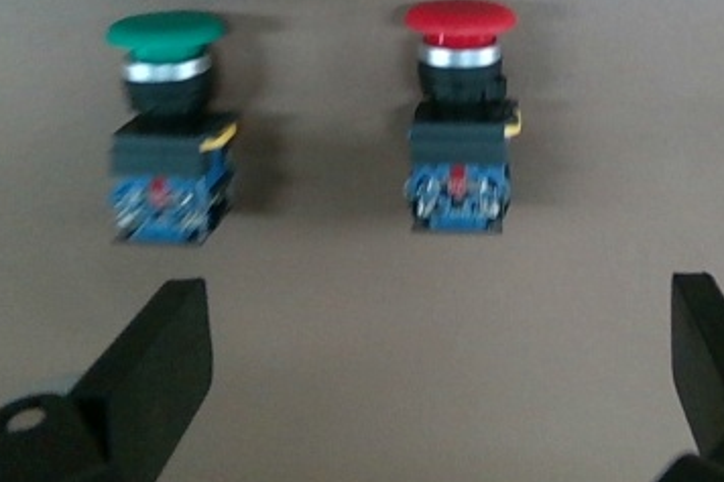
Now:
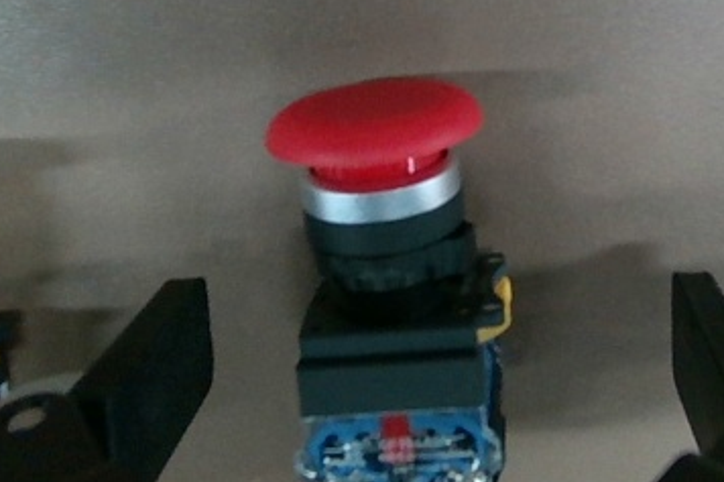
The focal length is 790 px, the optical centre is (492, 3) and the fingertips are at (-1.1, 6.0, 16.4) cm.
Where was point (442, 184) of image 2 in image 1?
[491, 53]
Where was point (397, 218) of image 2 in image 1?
[466, 67]
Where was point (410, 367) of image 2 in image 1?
[468, 141]
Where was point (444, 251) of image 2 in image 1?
[491, 87]
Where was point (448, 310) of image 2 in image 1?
[488, 116]
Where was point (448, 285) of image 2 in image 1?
[491, 105]
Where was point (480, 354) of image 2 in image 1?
[505, 140]
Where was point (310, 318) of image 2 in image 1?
[414, 115]
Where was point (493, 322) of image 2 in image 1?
[512, 126]
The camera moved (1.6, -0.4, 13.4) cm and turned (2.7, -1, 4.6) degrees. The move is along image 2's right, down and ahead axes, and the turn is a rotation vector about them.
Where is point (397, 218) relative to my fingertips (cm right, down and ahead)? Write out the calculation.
Match in image 1: (466, 67)
Lens distortion: small
Corrected for the turn = (466, 67) rotated by (-2.7, 1, -4.6) degrees = (486, 106)
Shift in y = 106 − 218 = -112 px
Pixels from centre = 106 − 3 = 103 px
Depth = (focal length × move down − pixels from centre × move ahead) ÷ shift = (790 × (-0.4) − 103 × 13.4) ÷ (-112) = (-316 − 1380.2) ÷ (-112) = -1696.2 ÷ (-112) = 15.1 cm
Right of the camera = (x − centre x) × depth ÷ focal length = (397 − 492) × 15.1 ÷ 790 = -1.8 cm
Down from the camera = (y − centre y) × depth ÷ focal length = (218 − 3) × 15.1 ÷ 790 = 4.1 cm
From the fingertips = (right, down, depth) − fingertips = (-1.8, 4.1, 15.1) − (-1.1, 6.0, 16.4) = (-0.7, -1.9, -1.3) cm
Between the fingers? no
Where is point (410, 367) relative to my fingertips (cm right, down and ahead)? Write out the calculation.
Match in image 1: (468, 141)
Lens distortion: small
Corrected for the turn = (468, 141) rotated by (-2.7, 1, -4.6) degrees = (494, 181)
Shift in y = 181 − 367 = -186 px
Pixels from centre = 181 − 3 = 178 px
Depth = (focal length × move down − pixels from centre × move ahead) ÷ shift = (790 × (-0.4) − 178 × 13.4) ÷ (-186) = (-316 − 2385.2) ÷ (-186) = -2701.2 ÷ (-186) = 14.5 cm
Right of the camera = (x − centre x) × depth ÷ focal length = (410 − 492) × 14.5 ÷ 790 = -1.5 cm
Down from the camera = (y − centre y) × depth ÷ focal length = (367 − 3) × 14.5 ÷ 790 = 6.7 cm
From the fingertips = (right, down, depth) − fingertips = (-1.5, 6.7, 14.5) − (-1.1, 6.0, 16.4) = (-0.4, 0.7, -1.9) cm
Between the fingers? yes
